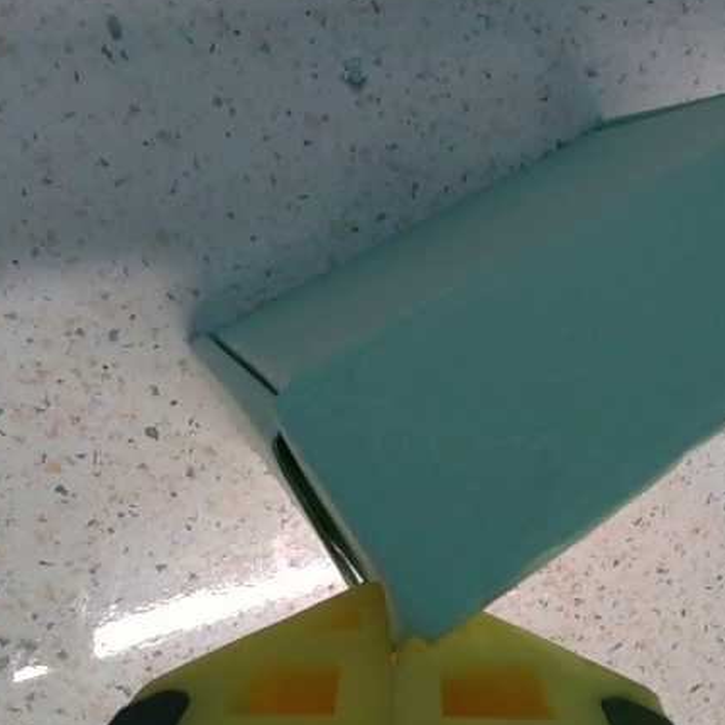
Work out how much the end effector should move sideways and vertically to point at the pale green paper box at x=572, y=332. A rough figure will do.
25 mm to the right, then 37 mm up
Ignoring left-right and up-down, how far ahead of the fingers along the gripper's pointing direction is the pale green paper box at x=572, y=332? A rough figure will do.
18 mm
